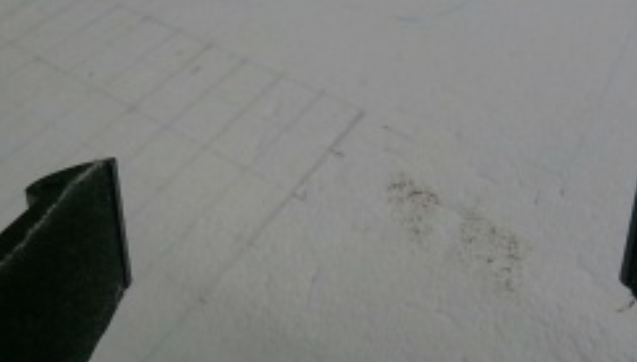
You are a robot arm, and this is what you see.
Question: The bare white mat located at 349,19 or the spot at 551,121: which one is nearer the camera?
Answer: The spot at 551,121.

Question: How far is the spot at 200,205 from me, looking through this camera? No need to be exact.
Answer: About 19 centimeters.

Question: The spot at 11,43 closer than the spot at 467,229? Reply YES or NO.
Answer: NO.

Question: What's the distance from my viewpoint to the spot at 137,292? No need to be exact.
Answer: About 17 centimeters.

